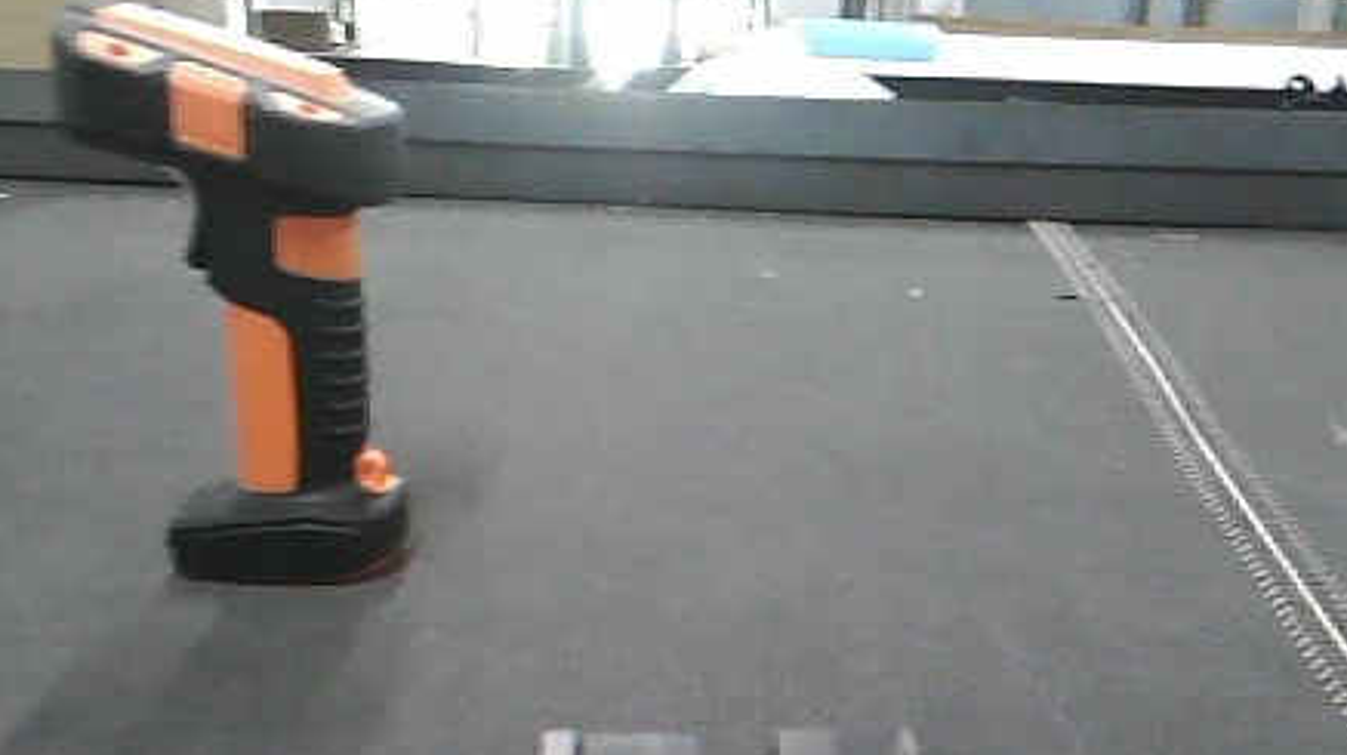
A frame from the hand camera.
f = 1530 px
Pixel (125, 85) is 16.1 centimetres above the work surface.
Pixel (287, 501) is 2.7 centimetres above the work surface.
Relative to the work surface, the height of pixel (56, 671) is 0.0 centimetres.
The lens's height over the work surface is 22.3 centimetres.
